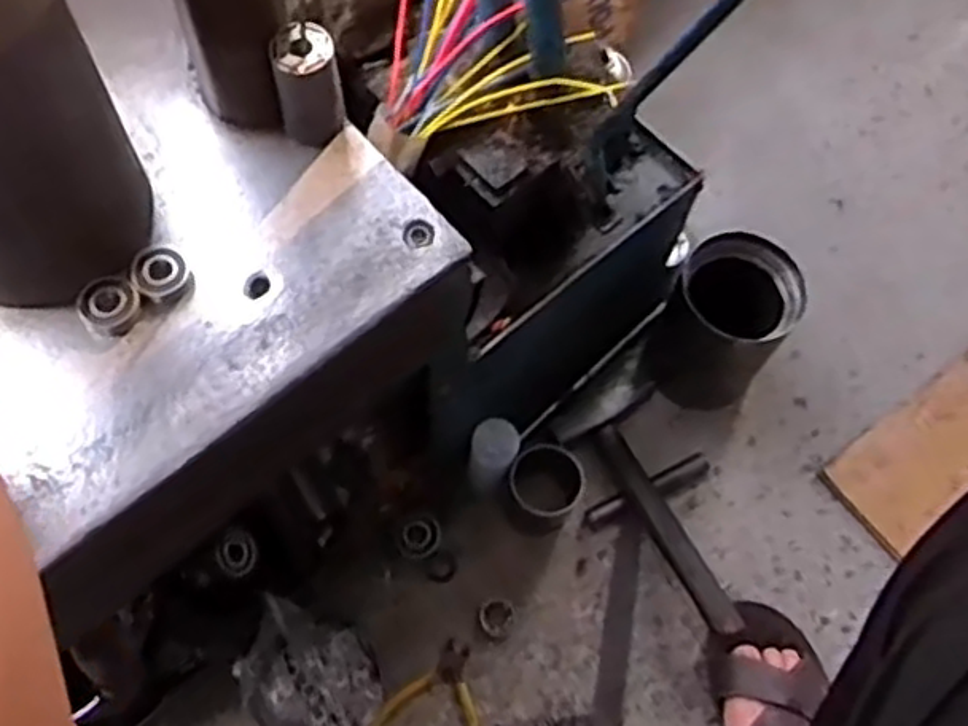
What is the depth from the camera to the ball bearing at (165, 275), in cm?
58.0
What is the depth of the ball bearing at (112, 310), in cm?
56.7
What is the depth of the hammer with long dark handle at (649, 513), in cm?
96.9
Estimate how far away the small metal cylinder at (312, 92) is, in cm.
59.9
